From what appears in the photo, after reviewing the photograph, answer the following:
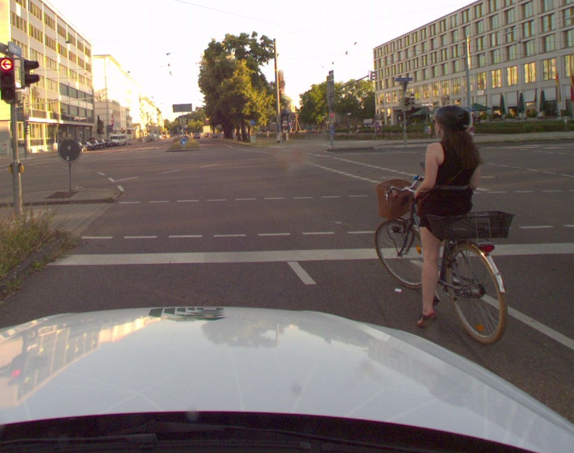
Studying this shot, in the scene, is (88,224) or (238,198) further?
(238,198)

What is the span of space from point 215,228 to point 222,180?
25.2 ft

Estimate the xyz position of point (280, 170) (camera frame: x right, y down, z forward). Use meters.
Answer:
(-0.40, -2.19, 18.56)

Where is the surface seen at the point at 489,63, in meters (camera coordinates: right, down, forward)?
(34.03, -28.46, 86.15)

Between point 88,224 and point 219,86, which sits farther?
point 219,86

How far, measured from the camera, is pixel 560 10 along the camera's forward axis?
70392 mm

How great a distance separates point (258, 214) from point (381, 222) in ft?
13.9

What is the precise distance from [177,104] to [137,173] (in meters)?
29.0

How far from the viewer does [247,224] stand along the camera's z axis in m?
8.19

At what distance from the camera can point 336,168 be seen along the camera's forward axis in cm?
1885

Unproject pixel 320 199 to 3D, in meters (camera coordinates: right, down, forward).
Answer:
(0.65, -0.65, 11.27)

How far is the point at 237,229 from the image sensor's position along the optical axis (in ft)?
25.3

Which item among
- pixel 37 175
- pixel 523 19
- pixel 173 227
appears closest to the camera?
pixel 173 227

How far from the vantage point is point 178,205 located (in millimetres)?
10058

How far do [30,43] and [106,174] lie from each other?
4812 centimetres

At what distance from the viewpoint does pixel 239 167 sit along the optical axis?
1993 centimetres

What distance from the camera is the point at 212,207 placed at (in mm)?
9907

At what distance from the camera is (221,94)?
213ft

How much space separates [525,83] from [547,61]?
16.7 ft

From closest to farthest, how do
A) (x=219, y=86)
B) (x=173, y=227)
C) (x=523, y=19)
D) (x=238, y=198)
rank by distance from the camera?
1. (x=173, y=227)
2. (x=238, y=198)
3. (x=219, y=86)
4. (x=523, y=19)

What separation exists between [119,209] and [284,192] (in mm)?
4596

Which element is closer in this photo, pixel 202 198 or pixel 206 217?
pixel 206 217

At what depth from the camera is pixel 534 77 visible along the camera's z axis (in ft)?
254
